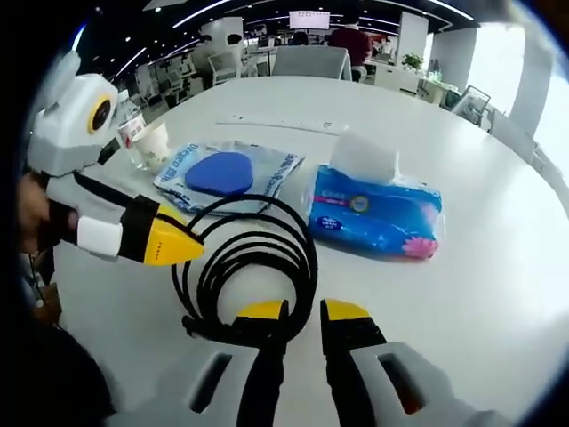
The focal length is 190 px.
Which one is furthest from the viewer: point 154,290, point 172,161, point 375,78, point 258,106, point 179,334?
point 375,78

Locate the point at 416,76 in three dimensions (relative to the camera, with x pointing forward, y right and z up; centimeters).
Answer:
(185.7, 178.4, 216.3)

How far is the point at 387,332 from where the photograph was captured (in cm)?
12.8

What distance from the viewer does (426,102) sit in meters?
0.59

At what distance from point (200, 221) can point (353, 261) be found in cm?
17.5

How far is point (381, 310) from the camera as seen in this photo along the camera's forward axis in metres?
0.14

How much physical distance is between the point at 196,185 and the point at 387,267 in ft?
0.82

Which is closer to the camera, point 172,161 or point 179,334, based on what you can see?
point 179,334

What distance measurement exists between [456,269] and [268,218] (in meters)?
0.22

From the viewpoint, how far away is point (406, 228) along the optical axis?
0.536 feet

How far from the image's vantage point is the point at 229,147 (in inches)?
10.63

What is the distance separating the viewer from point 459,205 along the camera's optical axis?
0.21m

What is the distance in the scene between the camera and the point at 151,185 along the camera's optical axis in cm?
25.3

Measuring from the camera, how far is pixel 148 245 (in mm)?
94

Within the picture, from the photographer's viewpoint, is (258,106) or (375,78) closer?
(258,106)

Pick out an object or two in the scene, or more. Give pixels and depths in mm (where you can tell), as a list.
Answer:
- clear bottle [132, 133]
- coiled black cable [253, 271]
- white power strip [290, 124]: 351 mm
- flat blue wipes packet [227, 174]: 231 mm
- white table [480, 293]
- white paper cup [150, 142]: 219 mm

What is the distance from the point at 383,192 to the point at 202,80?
415.8 centimetres

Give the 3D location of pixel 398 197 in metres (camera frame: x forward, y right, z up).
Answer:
(0.161, 0.093, 0.019)
